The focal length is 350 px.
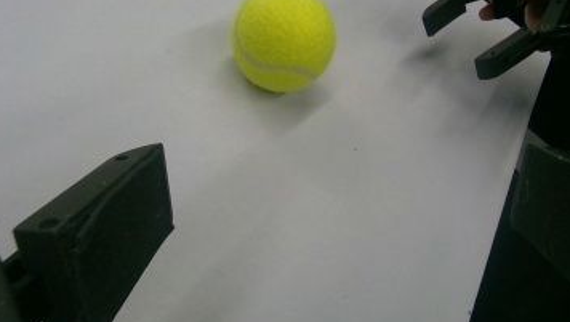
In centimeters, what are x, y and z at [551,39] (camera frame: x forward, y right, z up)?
(22.5, 18.3, 8.4)

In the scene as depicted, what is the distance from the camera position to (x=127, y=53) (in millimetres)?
220

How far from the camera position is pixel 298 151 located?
223 millimetres

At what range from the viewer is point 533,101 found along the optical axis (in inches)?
13.81

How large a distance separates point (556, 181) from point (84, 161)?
0.631 ft

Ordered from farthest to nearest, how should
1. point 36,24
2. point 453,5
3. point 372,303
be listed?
1. point 453,5
2. point 36,24
3. point 372,303

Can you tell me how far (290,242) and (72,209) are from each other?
0.449 ft

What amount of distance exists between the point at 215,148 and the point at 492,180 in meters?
0.217

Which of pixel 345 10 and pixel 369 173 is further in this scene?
pixel 345 10

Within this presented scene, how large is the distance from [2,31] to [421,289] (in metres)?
0.281

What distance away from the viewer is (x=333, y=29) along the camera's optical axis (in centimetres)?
21.0

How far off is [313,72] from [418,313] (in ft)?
0.496

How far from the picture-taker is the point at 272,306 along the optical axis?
0.171 m

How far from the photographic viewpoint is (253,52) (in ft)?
0.653

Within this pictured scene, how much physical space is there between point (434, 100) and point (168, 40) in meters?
0.221

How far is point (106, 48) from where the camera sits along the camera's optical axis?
0.217 m

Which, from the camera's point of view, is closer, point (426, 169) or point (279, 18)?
point (279, 18)

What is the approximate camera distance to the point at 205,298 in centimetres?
16.4

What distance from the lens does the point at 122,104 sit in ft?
0.658

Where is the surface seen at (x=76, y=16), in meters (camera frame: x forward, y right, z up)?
(0.222, -0.131, 0.091)

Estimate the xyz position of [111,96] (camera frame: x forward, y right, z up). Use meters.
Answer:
(0.201, -0.098, 0.036)

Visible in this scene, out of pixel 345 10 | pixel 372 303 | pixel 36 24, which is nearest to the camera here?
pixel 372 303
